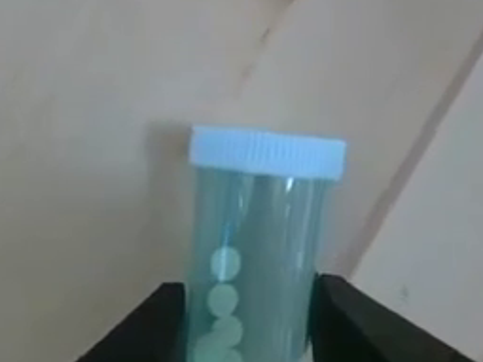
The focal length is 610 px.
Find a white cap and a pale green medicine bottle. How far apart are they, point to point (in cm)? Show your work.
White cap: pixel (266, 152), depth ≈ 10.3 cm
Pale green medicine bottle: pixel (250, 268), depth ≈ 11.0 cm
Gap across the image ≈ 2.0 cm
Depth gap = 11.0 - 10.3 = 0.7 cm
Distance = √(gap across the image² + depth gap²) = √(2.0² + 0.7²) = 2.1 cm
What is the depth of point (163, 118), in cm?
11.2
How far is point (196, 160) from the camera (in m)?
0.110
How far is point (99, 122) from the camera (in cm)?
10.8
